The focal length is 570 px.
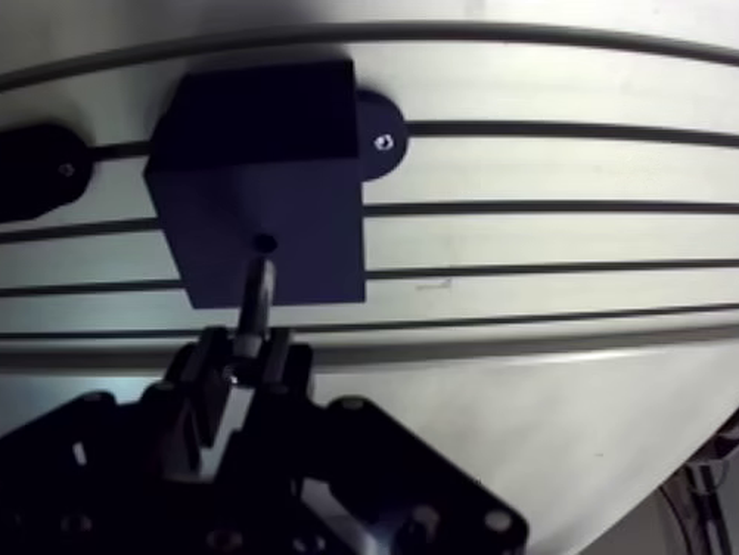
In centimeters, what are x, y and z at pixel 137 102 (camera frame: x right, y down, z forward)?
(-10.5, -8.0, 23.3)

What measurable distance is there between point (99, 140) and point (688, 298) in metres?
0.383

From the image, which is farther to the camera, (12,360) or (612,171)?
(12,360)

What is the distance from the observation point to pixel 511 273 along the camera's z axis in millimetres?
334

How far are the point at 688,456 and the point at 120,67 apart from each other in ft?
2.175

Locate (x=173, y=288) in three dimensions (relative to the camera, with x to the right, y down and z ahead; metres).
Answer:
(-0.119, 0.006, 0.331)

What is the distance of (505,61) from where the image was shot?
226 millimetres

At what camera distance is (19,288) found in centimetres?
32.6

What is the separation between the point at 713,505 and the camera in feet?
6.618

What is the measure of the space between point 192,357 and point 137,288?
201 millimetres

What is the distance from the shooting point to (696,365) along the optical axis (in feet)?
1.336

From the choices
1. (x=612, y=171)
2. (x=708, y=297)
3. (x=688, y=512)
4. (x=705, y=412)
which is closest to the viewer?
(x=612, y=171)

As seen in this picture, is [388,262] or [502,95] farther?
[388,262]

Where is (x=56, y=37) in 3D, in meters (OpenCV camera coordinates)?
(-0.134, -0.105, 0.201)

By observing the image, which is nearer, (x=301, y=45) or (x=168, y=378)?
(x=168, y=378)

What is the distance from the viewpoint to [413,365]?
0.381m

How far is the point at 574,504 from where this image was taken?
25.30 inches

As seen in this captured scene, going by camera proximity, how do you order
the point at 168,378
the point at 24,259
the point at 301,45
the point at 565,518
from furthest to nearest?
the point at 565,518 → the point at 24,259 → the point at 301,45 → the point at 168,378

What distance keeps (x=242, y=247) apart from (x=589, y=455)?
45.8 centimetres

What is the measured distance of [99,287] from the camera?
1.083 feet

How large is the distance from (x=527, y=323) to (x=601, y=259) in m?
0.074

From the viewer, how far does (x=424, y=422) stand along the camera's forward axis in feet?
1.470

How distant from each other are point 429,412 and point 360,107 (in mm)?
273
